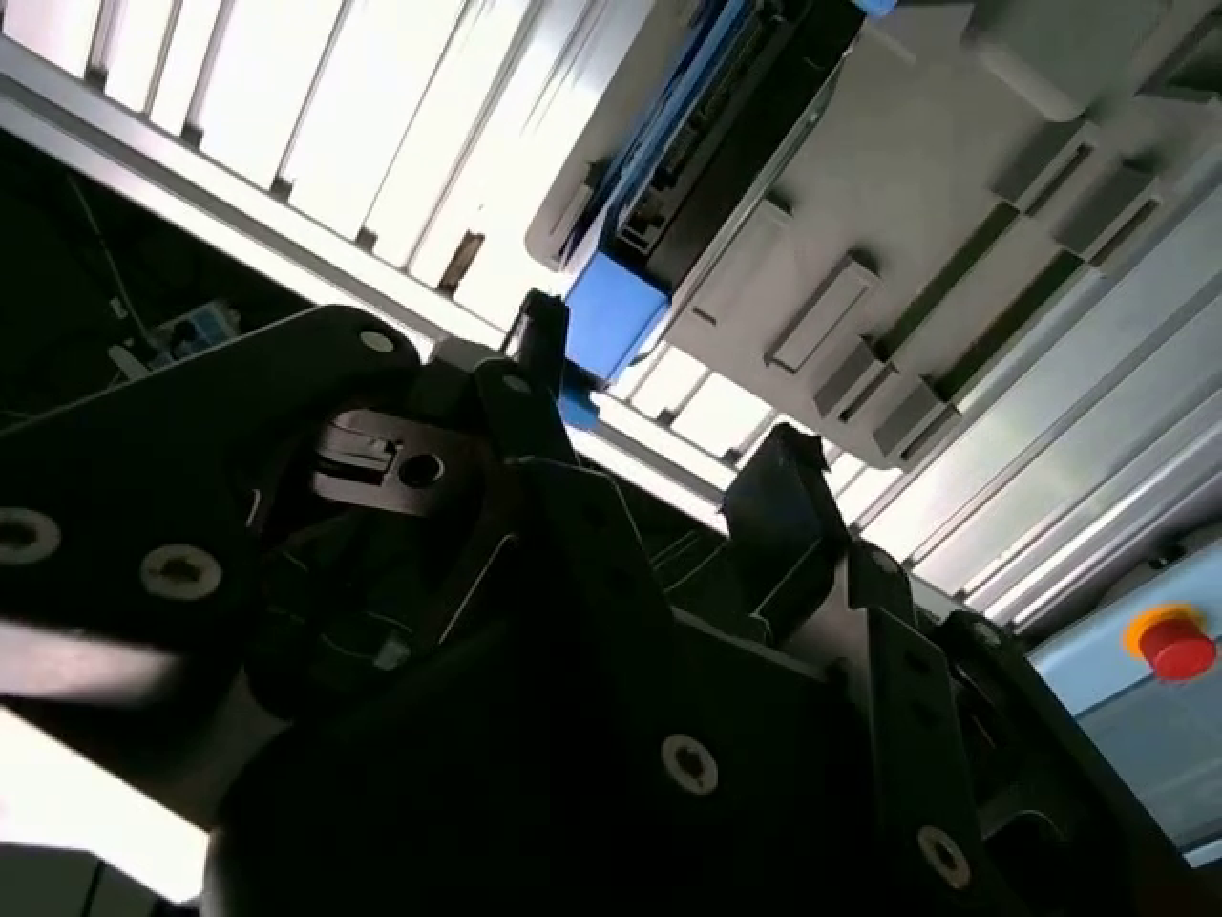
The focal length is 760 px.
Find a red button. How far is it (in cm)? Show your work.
Pixel: (1177, 650)
Opposite edges: (1178, 619), (1178, 679)
Apparent size = 679 - 619 = 60 px
True size: about 2.8 cm
Depth = focal length * true size / apparent size = 760 * 2.8 / 60 = 35.5 cm
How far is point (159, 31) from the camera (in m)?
0.290
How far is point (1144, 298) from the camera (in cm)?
32.6
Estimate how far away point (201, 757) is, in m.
0.060
